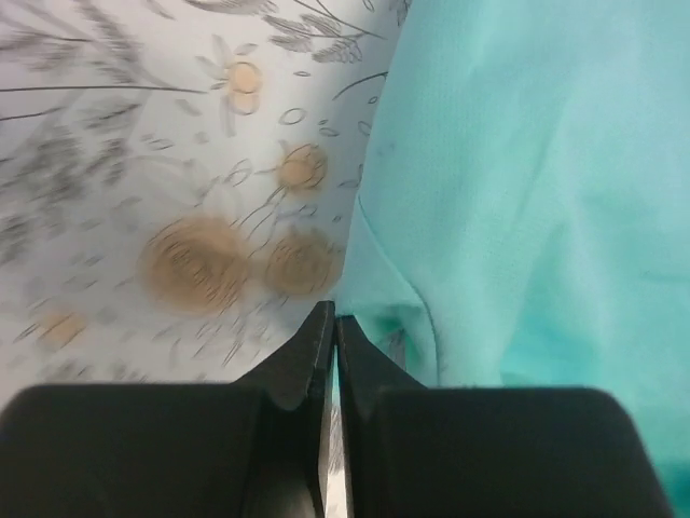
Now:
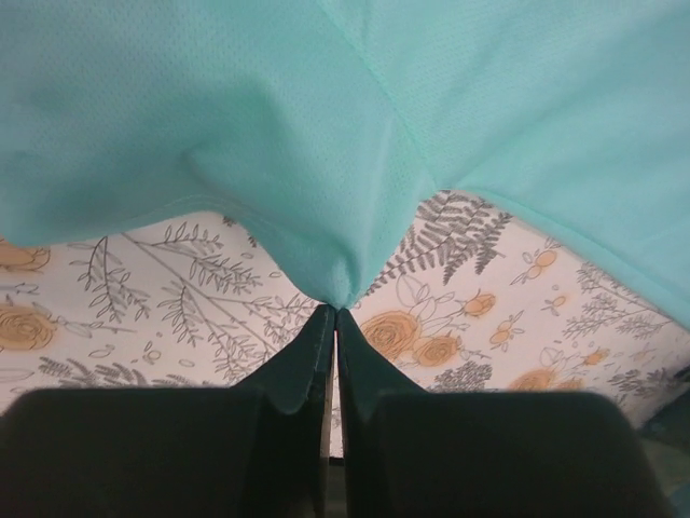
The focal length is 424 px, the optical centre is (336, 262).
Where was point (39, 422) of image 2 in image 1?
on the gripper
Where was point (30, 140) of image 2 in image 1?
out of view
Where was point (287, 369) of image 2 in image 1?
on the gripper
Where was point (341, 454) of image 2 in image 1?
on the gripper
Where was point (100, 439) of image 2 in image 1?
on the gripper
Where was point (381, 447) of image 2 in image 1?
on the gripper
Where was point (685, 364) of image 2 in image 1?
out of view
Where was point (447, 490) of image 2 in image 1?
on the gripper
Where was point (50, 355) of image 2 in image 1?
out of view
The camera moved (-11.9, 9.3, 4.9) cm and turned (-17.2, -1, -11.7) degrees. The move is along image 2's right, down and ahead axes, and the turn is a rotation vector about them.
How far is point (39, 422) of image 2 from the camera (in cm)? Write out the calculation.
In image 1: it moves with the camera, so can't triangulate
Depth by eye: about 3.1 cm
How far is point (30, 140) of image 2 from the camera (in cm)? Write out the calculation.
In image 1: out of view, so can't triangulate
Depth by eye: about 13.3 cm
